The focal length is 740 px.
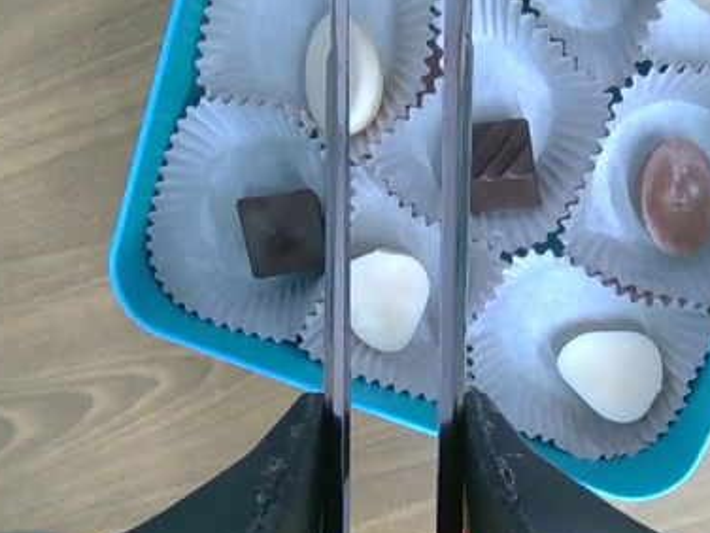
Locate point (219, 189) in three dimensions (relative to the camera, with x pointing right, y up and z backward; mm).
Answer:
(-46, 26, -262)

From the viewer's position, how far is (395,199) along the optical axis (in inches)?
9.54

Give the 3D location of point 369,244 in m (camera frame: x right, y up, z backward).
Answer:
(0.005, 0.007, -0.248)

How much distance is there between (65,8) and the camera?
0.871 feet

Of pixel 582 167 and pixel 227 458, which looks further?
pixel 227 458

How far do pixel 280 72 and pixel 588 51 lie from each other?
0.322 ft

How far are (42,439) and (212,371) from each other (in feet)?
0.252

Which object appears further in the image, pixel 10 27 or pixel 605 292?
pixel 10 27

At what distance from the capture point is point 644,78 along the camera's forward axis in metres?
0.217

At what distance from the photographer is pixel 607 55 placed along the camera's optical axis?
217 millimetres

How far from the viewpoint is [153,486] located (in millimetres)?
293

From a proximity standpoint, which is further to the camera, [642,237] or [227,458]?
[227,458]

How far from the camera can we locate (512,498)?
9.0 centimetres

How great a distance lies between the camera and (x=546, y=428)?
245mm

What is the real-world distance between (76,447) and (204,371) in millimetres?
63

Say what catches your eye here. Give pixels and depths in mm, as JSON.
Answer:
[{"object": "cups", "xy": [199, 195], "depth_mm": 260}]

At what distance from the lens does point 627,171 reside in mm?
240

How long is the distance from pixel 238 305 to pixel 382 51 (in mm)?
94
